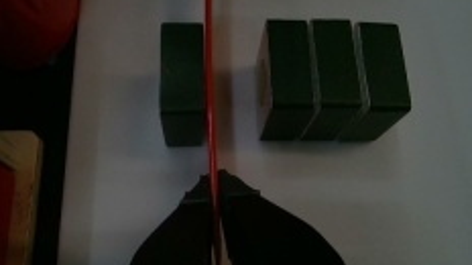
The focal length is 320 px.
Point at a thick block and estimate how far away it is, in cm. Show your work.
Position in the image: (182, 96)
Edges: (161, 84), (204, 84)
Size in the image = 204 - 161 = 43 px
Physical size ≈ 1.8 cm
Distance from the camera = focal length * physical size / size in the image = 320 * 1.8 / 43 = 13.4 cm
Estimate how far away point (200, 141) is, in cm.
15.5
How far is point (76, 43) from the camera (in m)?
0.177
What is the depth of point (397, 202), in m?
0.156
